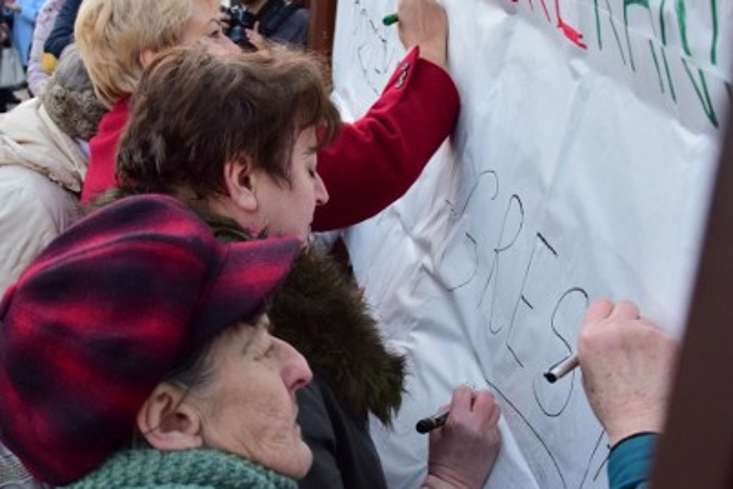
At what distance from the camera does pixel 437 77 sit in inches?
68.0

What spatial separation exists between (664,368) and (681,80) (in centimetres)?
28

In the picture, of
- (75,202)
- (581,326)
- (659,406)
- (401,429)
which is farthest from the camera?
(75,202)

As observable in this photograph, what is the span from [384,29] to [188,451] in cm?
145

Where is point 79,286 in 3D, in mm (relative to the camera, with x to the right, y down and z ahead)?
(-270, 39, 919)

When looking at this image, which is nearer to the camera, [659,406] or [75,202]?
[659,406]

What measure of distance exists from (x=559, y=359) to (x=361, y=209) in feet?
2.01

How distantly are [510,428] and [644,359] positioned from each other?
1.36ft

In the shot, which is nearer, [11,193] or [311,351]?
[311,351]

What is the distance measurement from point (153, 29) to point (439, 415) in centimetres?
91

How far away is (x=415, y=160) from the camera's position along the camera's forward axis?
174 cm

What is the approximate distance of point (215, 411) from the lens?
39.1 inches

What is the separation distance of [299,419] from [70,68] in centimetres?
112

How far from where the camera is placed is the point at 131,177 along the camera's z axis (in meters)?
1.36

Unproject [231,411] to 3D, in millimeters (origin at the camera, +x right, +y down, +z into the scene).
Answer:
(-136, 169, 999)

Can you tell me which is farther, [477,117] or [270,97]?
[477,117]

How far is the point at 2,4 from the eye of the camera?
29.0ft

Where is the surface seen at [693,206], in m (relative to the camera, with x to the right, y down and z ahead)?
(0.31, -0.04, 0.97)

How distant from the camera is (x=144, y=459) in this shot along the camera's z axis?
0.96 m

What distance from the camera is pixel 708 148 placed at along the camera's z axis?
3.13 feet

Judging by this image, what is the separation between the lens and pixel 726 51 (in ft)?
2.83

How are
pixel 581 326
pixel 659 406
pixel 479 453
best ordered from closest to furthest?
pixel 659 406, pixel 581 326, pixel 479 453

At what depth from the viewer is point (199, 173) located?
1.34 meters
